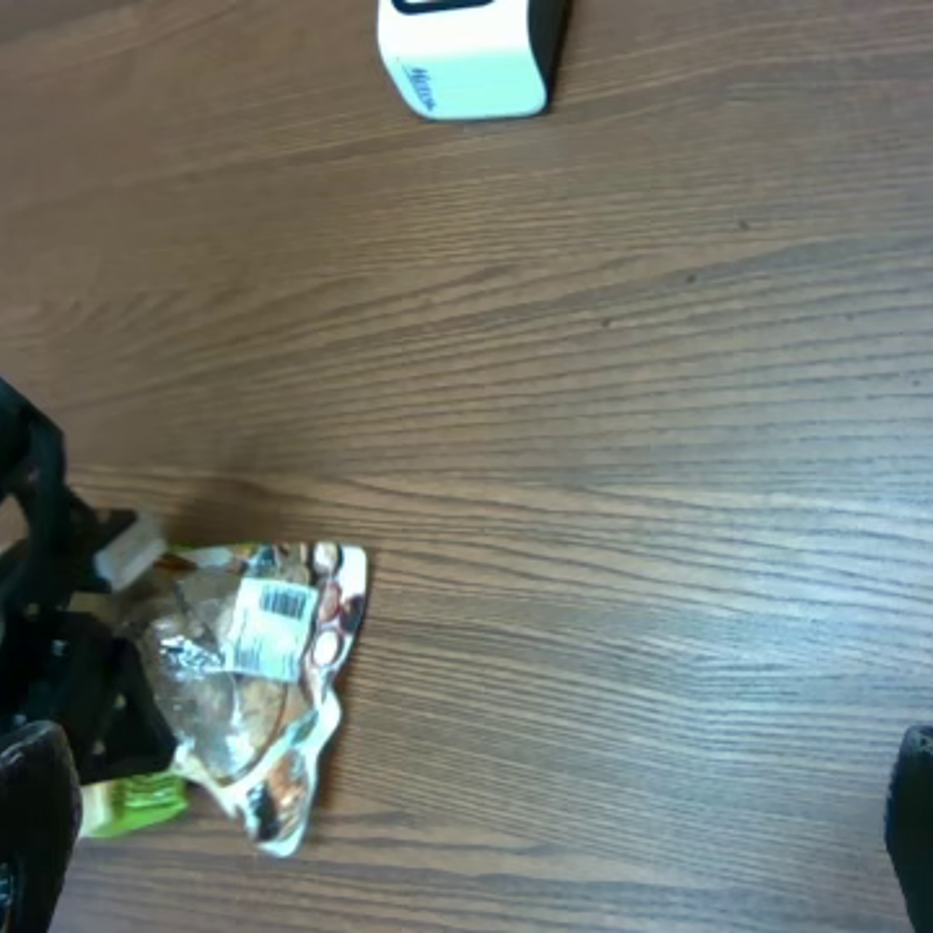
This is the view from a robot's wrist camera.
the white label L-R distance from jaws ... Left 4.4 in
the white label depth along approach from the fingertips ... 11.7 in
